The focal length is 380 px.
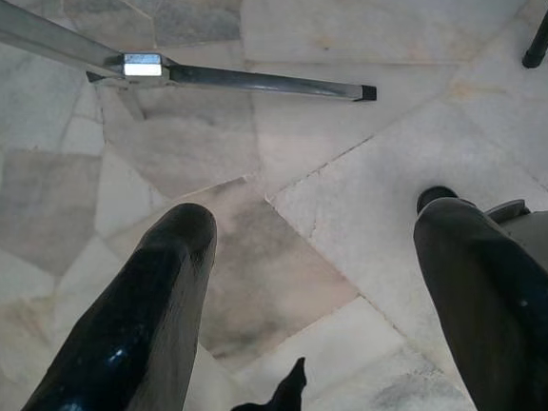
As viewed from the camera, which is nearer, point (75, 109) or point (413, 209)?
point (413, 209)

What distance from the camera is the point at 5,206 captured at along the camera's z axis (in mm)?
852

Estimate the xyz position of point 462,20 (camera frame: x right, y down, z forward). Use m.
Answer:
(0.278, -0.272, 0.546)

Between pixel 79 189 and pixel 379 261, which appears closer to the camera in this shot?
pixel 379 261

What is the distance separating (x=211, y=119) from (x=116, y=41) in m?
0.24

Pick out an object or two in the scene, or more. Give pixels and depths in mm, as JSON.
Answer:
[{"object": "marble floor", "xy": [314, 143], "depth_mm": 625}, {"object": "metal stand leg", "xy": [258, 80], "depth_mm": 460}]

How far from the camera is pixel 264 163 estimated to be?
0.65 m

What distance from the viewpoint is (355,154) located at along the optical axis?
0.61 meters

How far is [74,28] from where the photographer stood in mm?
724

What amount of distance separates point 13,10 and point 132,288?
0.933 feet

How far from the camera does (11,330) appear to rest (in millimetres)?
890

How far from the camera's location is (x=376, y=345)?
2.112 feet

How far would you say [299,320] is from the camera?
675mm

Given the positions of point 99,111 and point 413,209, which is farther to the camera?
point 99,111

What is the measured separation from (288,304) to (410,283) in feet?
0.69

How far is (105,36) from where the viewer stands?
705 millimetres

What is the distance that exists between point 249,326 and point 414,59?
53.1 centimetres

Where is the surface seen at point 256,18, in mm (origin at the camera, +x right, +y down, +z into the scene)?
(-28, -304, 619)
